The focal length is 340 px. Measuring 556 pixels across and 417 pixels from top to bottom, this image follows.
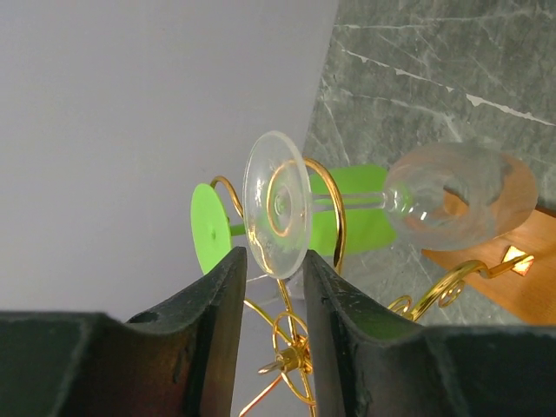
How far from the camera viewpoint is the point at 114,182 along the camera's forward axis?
1.730 ft

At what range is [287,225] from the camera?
16.4 centimetres

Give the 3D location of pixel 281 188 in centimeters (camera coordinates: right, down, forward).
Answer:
(0.2, -1.0, 16.3)

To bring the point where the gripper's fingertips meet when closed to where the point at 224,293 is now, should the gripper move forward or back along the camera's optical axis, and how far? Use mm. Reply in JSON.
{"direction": "back", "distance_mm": 56}

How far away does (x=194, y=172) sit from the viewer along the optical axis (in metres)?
0.593

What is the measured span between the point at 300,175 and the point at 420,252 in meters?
0.407

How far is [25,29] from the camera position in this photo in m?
0.379

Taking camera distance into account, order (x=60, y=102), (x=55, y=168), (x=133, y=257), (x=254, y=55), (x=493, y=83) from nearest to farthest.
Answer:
1. (x=493, y=83)
2. (x=60, y=102)
3. (x=55, y=168)
4. (x=254, y=55)
5. (x=133, y=257)

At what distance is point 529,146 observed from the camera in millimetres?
360

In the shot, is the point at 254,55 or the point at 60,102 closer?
the point at 60,102

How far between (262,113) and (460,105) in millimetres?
315

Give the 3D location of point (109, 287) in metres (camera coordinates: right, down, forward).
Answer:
(-0.309, 0.141, 0.625)

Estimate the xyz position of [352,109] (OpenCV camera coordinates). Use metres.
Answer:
(0.125, -0.168, 0.565)

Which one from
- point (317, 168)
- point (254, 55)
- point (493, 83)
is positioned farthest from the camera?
point (254, 55)

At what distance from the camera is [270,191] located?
169mm

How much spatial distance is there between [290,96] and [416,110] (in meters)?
0.232

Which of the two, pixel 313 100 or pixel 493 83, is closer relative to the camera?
pixel 493 83

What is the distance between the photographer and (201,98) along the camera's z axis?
52.9 centimetres

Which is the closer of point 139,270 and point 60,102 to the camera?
point 60,102

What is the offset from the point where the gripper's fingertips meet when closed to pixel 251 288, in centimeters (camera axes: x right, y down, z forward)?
(-6.3, 16.9, 66.9)

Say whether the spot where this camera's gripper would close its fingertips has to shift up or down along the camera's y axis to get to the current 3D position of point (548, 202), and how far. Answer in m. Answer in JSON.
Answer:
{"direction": "up", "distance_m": 0.027}

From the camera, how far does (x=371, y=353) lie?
0.142 feet

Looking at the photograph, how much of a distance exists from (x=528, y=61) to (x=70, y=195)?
60.4 centimetres

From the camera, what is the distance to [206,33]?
47.9 cm

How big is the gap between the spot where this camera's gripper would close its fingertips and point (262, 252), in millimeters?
29

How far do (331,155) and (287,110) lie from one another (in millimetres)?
114

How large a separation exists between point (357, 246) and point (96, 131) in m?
0.396
